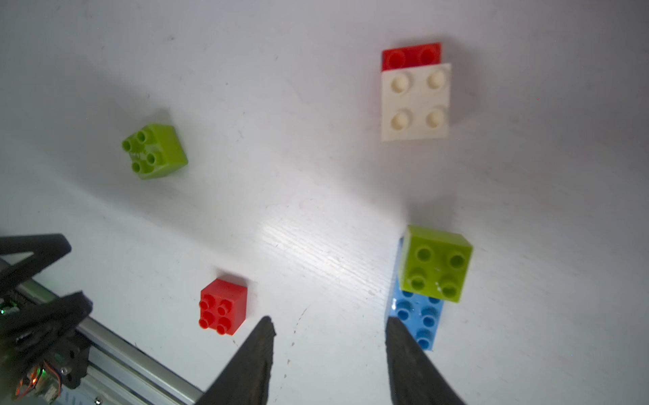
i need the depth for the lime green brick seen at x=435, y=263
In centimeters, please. 12.3 cm
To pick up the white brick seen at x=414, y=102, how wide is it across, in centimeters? 3.1 cm
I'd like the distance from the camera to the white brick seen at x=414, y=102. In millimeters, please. 109 mm
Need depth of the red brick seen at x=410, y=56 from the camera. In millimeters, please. 121 mm
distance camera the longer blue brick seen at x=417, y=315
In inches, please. 5.9 in
